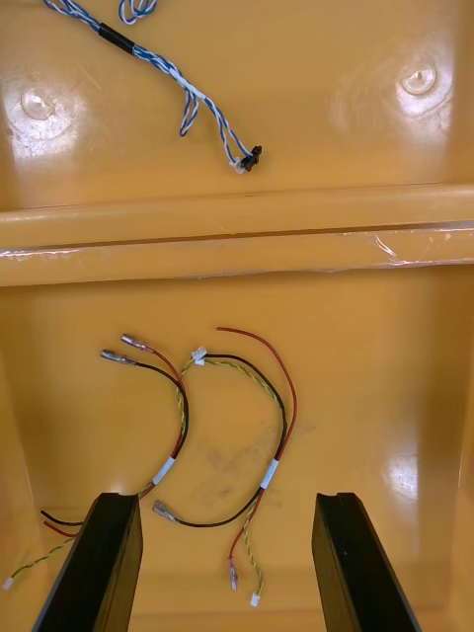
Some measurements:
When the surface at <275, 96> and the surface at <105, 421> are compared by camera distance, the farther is the surface at <105, 421>.
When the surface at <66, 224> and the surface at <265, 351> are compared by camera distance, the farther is the surface at <265, 351>.
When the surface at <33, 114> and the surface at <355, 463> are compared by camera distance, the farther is the surface at <355, 463>.
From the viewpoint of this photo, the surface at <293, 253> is 0.17 m away.
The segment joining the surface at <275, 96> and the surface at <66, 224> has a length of 0.13 m.
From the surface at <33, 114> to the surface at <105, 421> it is 0.19 m.
